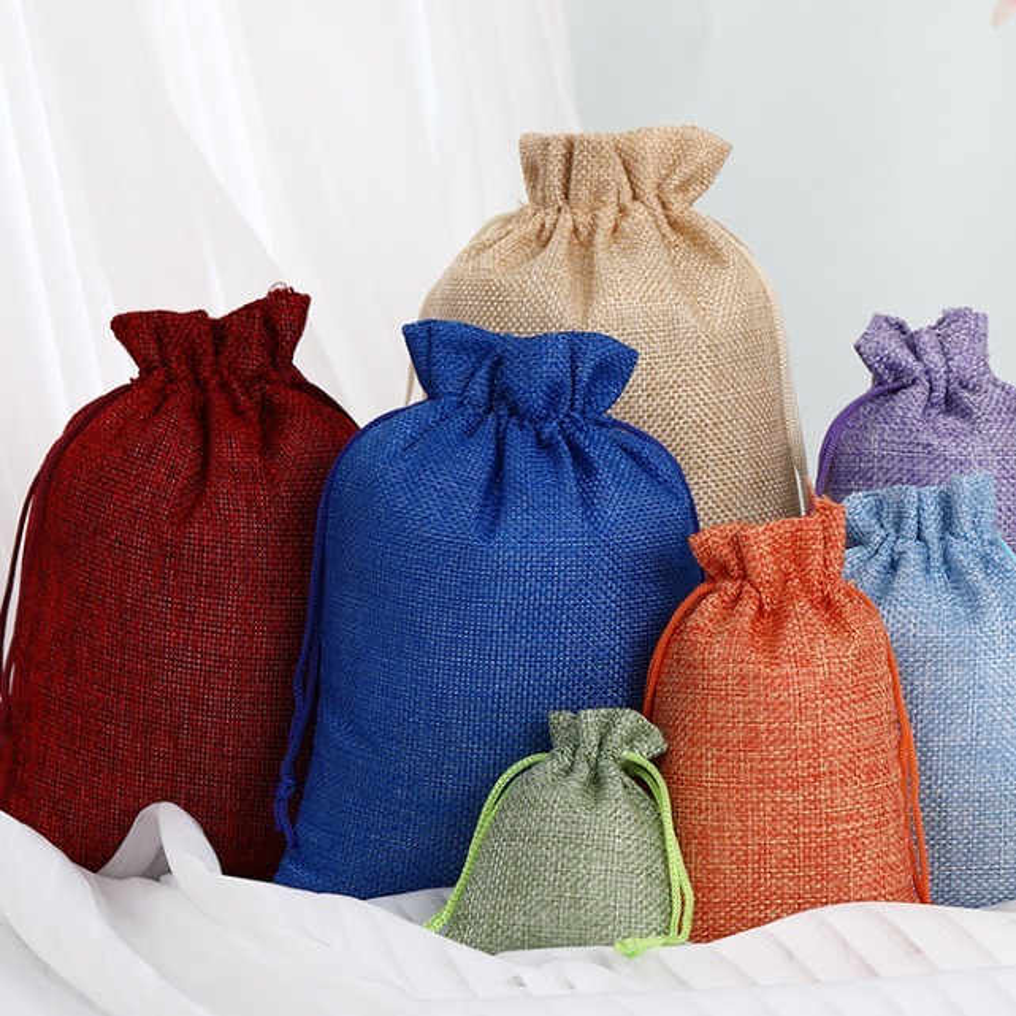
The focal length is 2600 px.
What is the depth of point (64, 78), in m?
1.135
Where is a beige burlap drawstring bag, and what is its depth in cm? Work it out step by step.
Pixel: (647, 301)
Opposite edges: (520, 143), (799, 511)
Size in the image = sqrt((799 - 520)**2 + (511 - 143)**2) = 462 px
Physical size ~ 17.4 cm
Depth = focal length * physical size / size in the image = 2600 * 17.4 / 462 = 97.9 cm
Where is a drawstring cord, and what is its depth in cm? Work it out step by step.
Pixel: (305, 672)
Opposite edges: (286, 840), (333, 466)
Size in the image = sqrt((333 - 286)**2 + (840 - 466)**2) = 377 px
Physical size ~ 13.5 cm
Depth = focal length * physical size / size in the image = 2600 * 13.5 / 377 = 93.1 cm
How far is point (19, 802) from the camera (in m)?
0.962
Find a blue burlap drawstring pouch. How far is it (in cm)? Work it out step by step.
Pixel: (471, 596)
Opposite edges: (333, 891), (595, 335)
Size in the image = sqrt((595 - 333)**2 + (891 - 335)**2) = 615 px
Physical size ~ 21.2 cm
Depth = focal length * physical size / size in the image = 2600 * 21.2 / 615 = 89.6 cm
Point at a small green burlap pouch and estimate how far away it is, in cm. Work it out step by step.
Pixel: (576, 845)
Opposite edges: (500, 950), (658, 731)
Size in the image = sqrt((658 - 500)**2 + (950 - 731)**2) = 270 px
Physical size ~ 8.8 cm
Depth = focal length * physical size / size in the image = 2600 * 8.8 / 270 = 84.7 cm
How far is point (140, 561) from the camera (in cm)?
93.7
